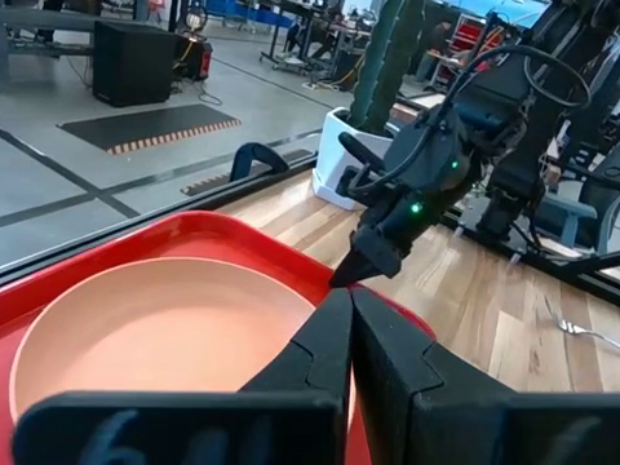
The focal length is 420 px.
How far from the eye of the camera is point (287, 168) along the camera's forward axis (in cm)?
75.1

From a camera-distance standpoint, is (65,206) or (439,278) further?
(65,206)

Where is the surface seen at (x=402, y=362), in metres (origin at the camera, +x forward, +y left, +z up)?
(0.067, -0.015, -0.021)

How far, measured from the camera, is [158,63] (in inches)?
138.40

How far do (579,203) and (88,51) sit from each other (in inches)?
148.57

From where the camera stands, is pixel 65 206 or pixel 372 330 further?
pixel 65 206

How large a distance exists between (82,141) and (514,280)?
265.5 cm

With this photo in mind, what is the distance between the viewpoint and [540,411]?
1.37 inches

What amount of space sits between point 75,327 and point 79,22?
145.27 inches

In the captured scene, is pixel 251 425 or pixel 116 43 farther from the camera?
pixel 116 43

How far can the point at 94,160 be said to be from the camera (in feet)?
7.92

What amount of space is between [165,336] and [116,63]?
3406 millimetres

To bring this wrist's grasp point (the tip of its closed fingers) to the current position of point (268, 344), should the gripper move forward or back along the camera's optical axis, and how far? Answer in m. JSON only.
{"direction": "forward", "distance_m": 0.284}

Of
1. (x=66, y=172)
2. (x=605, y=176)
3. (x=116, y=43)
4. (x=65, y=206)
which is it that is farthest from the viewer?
(x=116, y=43)

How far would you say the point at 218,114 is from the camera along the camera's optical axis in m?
3.79

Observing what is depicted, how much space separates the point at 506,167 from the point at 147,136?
2.72 meters

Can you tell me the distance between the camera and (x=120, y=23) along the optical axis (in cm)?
326.4

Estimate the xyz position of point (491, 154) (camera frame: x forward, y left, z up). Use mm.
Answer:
(405, -177, 76)

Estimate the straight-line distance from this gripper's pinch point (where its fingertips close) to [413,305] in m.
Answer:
0.45

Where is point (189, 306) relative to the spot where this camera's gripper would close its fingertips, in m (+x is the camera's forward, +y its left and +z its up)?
(0.292, 0.127, -0.051)

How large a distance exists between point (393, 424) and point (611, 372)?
0.61m

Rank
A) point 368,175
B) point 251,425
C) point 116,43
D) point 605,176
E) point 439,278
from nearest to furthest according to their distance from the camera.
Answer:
point 251,425
point 368,175
point 439,278
point 605,176
point 116,43

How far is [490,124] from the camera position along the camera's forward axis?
1.329ft

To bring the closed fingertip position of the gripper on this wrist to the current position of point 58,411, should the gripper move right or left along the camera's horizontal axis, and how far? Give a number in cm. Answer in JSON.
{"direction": "left", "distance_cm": 3.2}

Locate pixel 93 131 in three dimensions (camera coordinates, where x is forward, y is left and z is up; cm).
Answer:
(276.0, 142.2, 66.6)

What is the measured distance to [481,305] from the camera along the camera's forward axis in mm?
580

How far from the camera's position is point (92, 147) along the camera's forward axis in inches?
100.37
